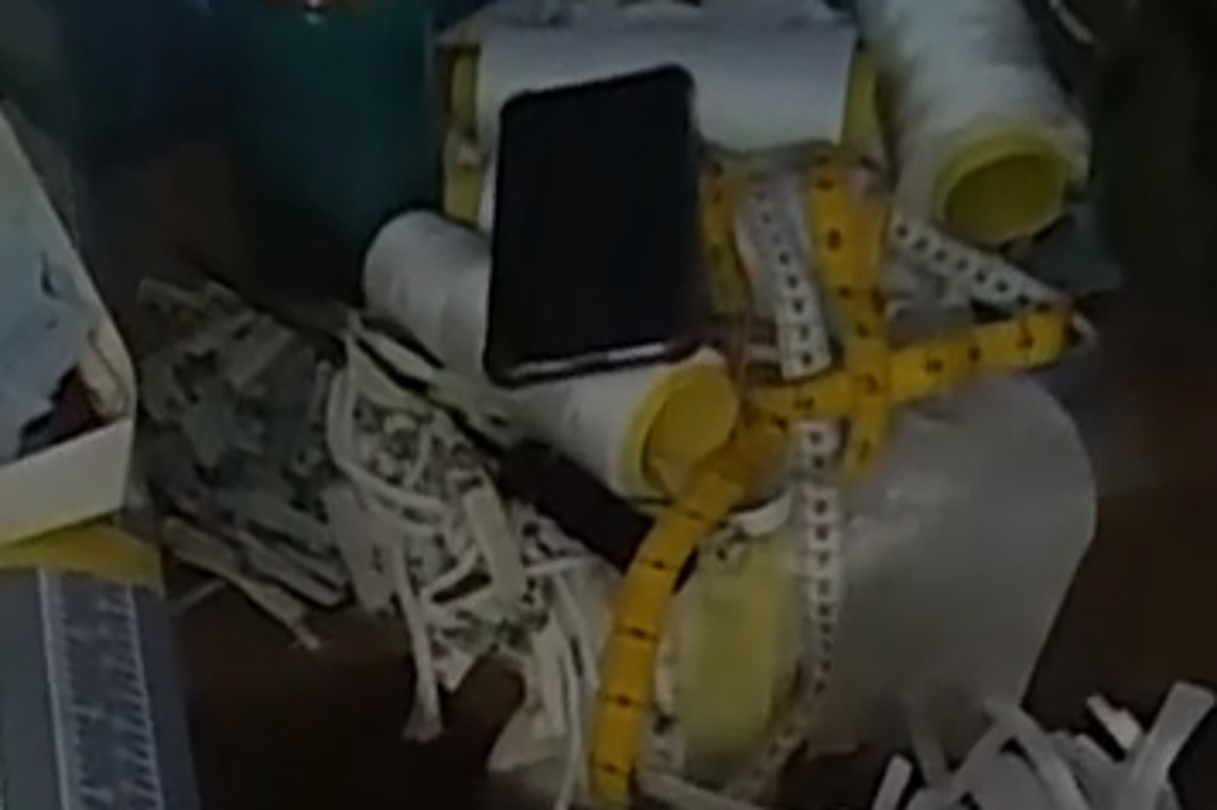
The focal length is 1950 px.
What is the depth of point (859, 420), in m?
0.675
